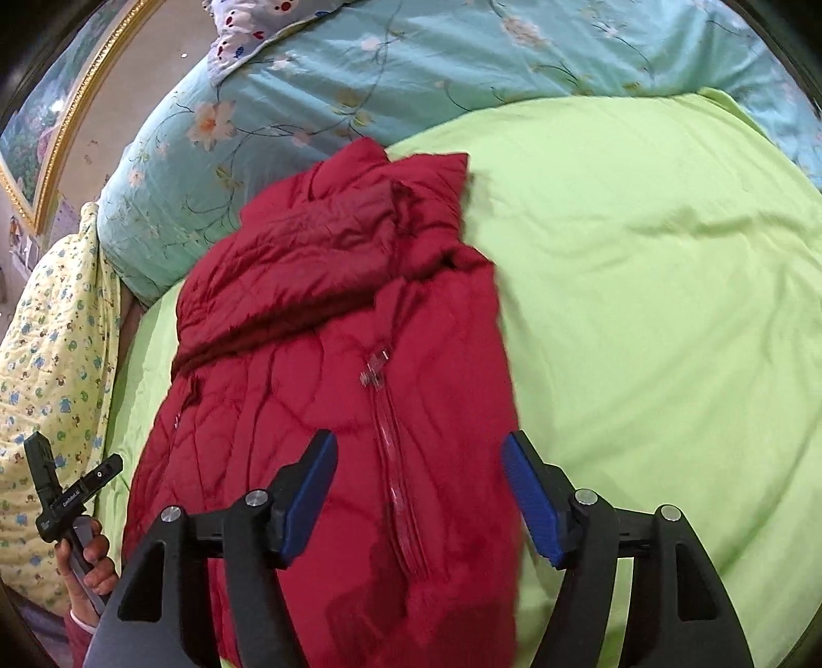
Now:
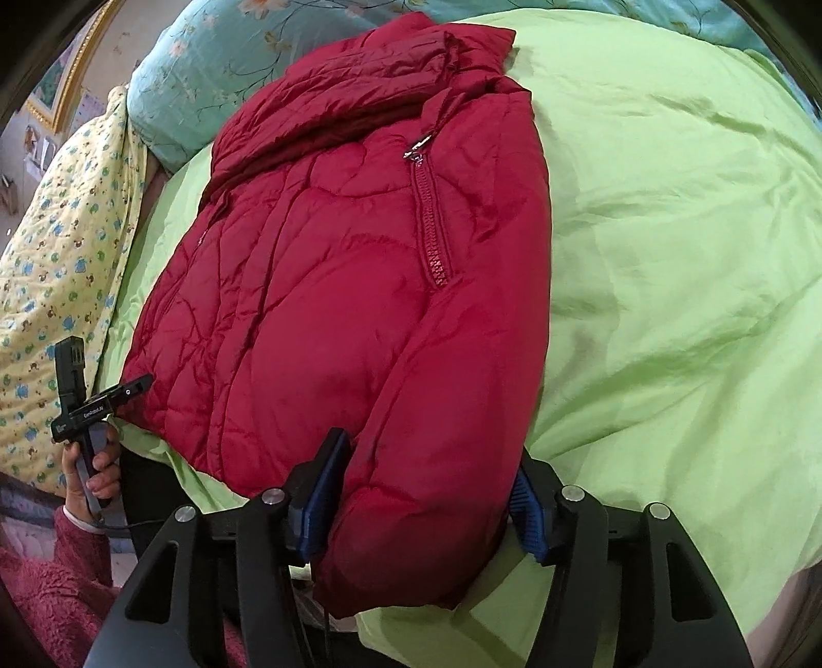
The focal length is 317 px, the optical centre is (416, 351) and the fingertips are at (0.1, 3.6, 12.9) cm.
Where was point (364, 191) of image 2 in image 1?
[327, 422]
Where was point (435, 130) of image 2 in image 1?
[391, 345]
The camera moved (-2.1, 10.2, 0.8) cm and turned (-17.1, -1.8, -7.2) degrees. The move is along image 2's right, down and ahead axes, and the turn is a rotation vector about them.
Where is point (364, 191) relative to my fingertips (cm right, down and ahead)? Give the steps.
Same point in image 1: (327, 422)
Lens distortion: too large to triangulate
Depth by eye ~ 21.9 cm
Right of the camera ~ -4.0 cm
Down from the camera ~ -12.3 cm
From the fingertips = (right, down, depth) - fingertips = (-4.0, -12.3, 21.9) - (0.1, 3.6, 12.9) = (-4.1, -15.9, 9.0) cm
Between the fingers? no
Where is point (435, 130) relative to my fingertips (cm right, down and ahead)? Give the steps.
Same point in image 1: (391, 345)
Lens distortion: too large to triangulate
Depth by eye ~ 20.7 cm
Right of the camera ~ 1.5 cm
Down from the camera ~ -17.6 cm
From the fingertips = (right, down, depth) - fingertips = (1.5, -17.6, 20.7) - (0.1, 3.6, 12.9) = (1.4, -21.2, 7.8) cm
Between the fingers? no
